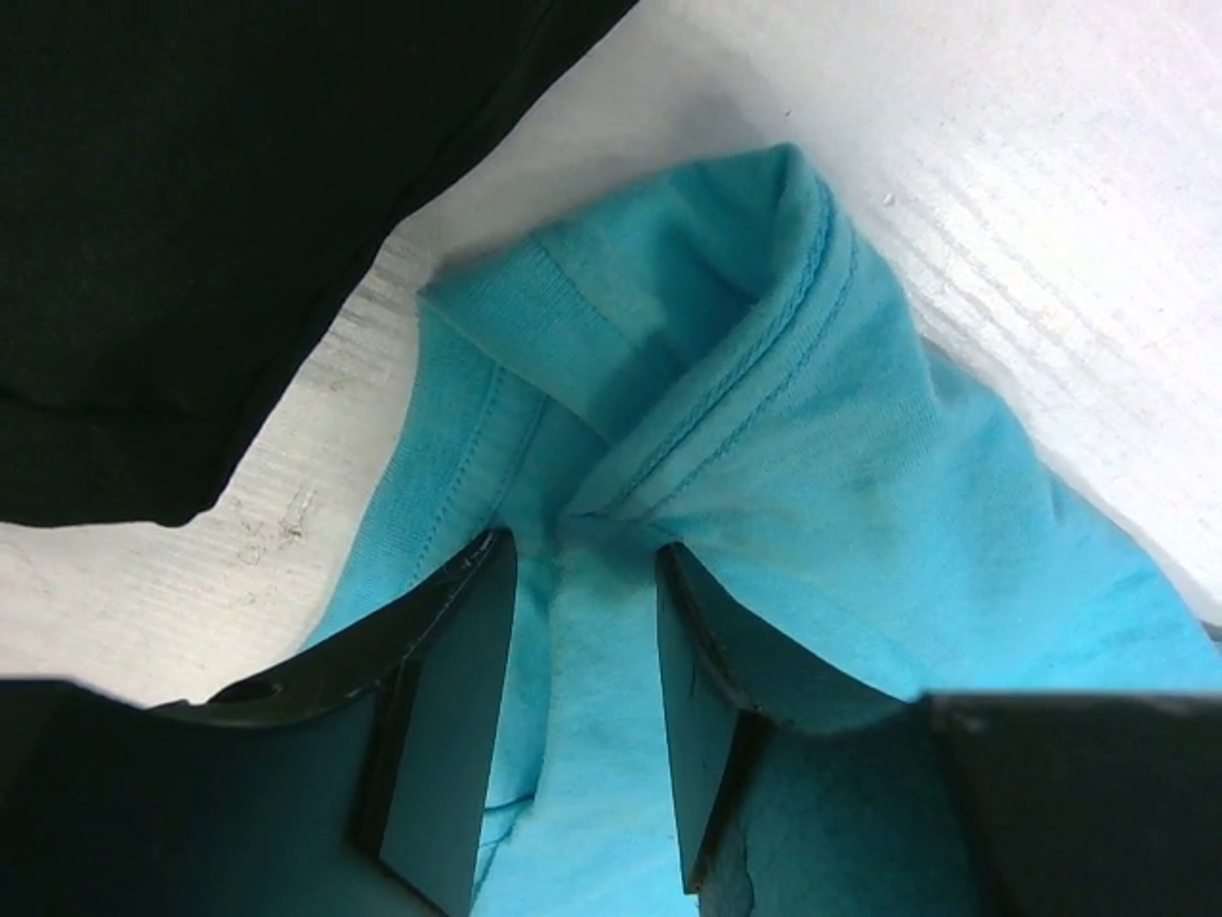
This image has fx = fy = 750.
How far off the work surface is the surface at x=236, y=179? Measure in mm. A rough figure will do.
Its height is 44 mm.

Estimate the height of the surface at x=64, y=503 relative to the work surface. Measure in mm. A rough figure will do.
Its height is 49 mm.

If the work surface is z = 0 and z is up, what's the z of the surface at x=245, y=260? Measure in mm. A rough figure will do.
Its height is 44 mm.

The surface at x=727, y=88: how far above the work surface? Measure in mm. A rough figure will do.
Its height is 0 mm.

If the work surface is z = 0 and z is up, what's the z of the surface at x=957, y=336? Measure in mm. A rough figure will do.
Its height is 0 mm.

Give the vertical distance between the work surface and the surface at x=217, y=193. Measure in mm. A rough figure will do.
Its height is 44 mm.

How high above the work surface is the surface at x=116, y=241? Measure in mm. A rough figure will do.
Its height is 46 mm.

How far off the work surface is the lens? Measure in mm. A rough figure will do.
It's 121 mm up.

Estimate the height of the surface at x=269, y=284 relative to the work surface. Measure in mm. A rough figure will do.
It's 43 mm up.

